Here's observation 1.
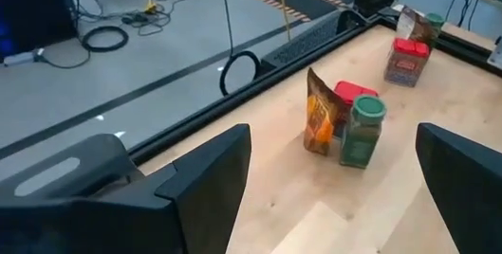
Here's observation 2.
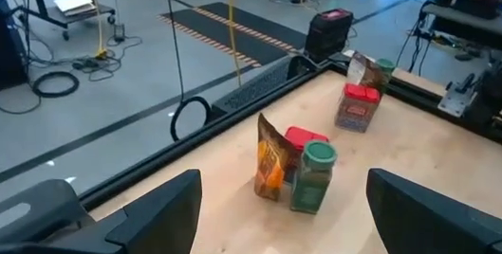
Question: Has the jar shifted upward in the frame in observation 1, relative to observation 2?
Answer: yes

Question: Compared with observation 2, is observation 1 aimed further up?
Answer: no

